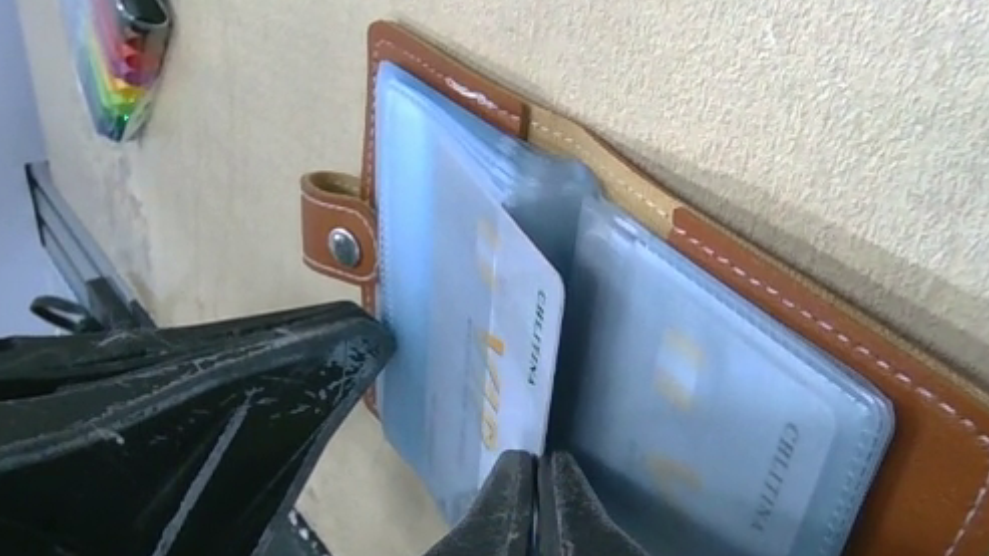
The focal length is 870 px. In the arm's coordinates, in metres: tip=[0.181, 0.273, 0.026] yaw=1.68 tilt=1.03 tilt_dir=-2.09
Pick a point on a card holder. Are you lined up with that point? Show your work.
Card holder: at (957, 468)
Spot straight below the gripper: (620, 439)
Offset right in the picture ≈ 0.067 m
Offset up in the picture ≈ 0.024 m, ignoring height (the point only appears below the landing spot because of the viewpoint)
Picture right, in the arm's axes = (cos(yaw), sin(yaw)) = (cos(1.68), sin(1.68)) = (-0.109, 0.994)
Picture up, in the arm's axes = (-sin(yaw), cos(yaw)) = (-0.994, -0.109)
Move = offset right × picture right + offset up × picture up = 0.067 × (-0.109, 0.994) + 0.024 × (-0.994, -0.109) = (-0.031, 0.064) m
New position = tip + move = (0.181, 0.273) + (-0.031, 0.064) = (0.150, 0.337) m
Length of the move = √((-0.031)² + 0.064²) = 0.071 m
Lined up (within 0.02 m)? 0.071 ≥ 0.02, so no
